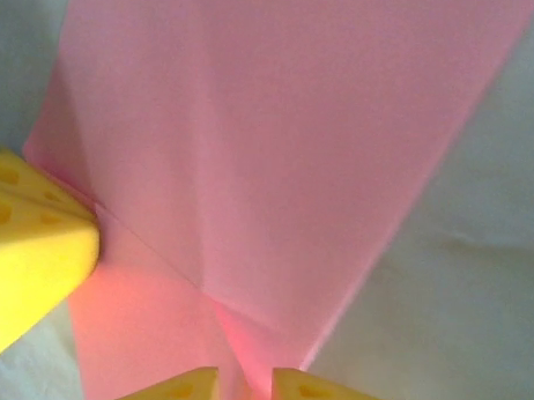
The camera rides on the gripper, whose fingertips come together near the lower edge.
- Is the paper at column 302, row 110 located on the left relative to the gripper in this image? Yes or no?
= No
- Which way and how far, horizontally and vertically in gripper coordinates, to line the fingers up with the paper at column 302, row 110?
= 0.011 m to the right, 0.052 m up
